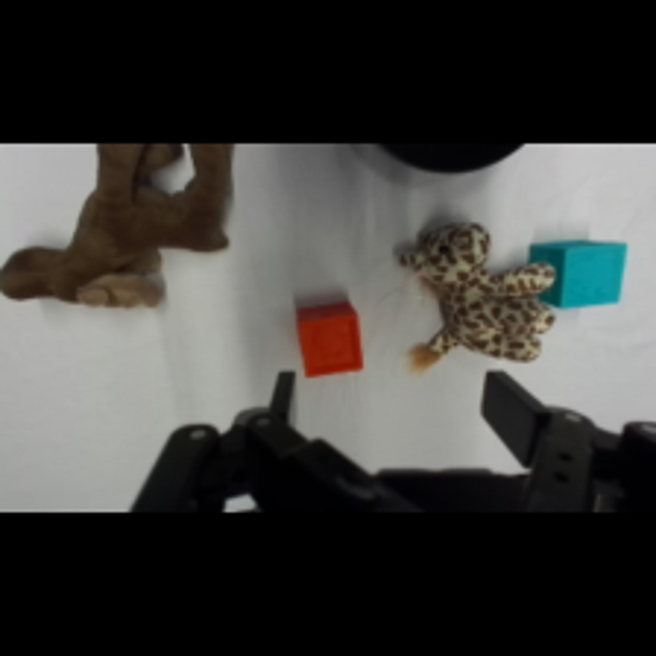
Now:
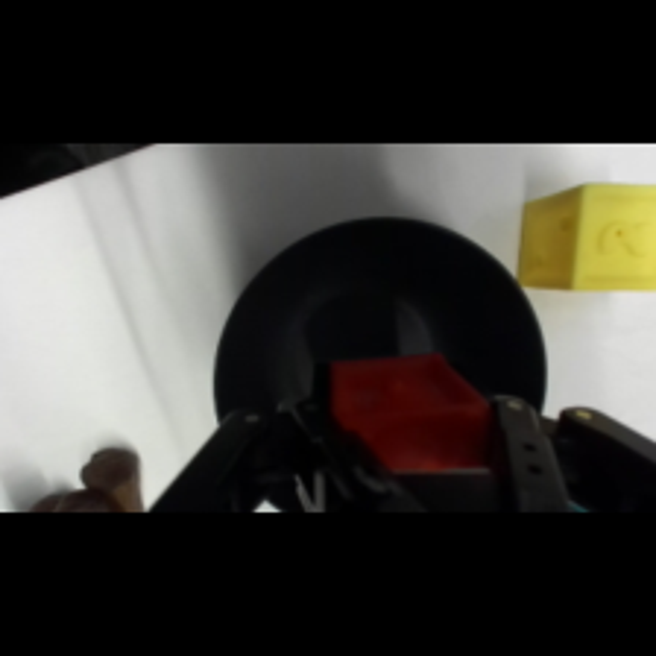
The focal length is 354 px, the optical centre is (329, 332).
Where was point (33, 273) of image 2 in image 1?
out of view
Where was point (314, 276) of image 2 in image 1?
out of view
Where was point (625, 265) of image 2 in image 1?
out of view
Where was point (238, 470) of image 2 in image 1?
on the gripper
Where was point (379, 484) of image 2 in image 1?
on the gripper
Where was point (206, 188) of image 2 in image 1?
out of view
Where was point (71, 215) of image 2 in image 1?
out of view
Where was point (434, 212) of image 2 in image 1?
out of view
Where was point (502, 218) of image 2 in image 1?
out of view
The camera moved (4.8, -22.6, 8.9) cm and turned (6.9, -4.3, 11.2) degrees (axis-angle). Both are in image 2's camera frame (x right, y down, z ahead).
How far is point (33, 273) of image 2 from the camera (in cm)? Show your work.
Match in image 1: out of view, so can't triangulate
Estimated depth ≈ 23.3 cm
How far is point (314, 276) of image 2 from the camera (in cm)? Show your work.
Match in image 1: out of view, so can't triangulate
Estimated depth ≈ 21.9 cm
